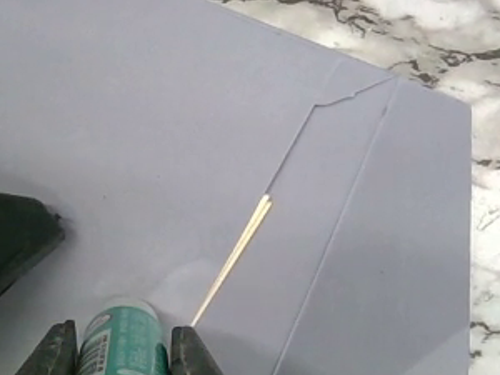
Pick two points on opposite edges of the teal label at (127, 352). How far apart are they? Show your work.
Physical size ≈ 1.7 cm
Edge pixels: (82, 349), (166, 356)
Apparent size = √((166 - 82)² + (356 - 349)²) = 84 px
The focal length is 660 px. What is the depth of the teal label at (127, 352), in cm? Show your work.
Depth = focal length × physical size / apparent size = 660 × 1.7 / 84 = 13.4 cm
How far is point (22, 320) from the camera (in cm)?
17.3
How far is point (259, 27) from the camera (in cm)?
16.5
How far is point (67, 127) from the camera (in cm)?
17.0
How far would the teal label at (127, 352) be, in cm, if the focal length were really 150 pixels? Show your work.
Depth = focal length × physical size / apparent size = 150 × 1.7 / 84 = 3.0 cm
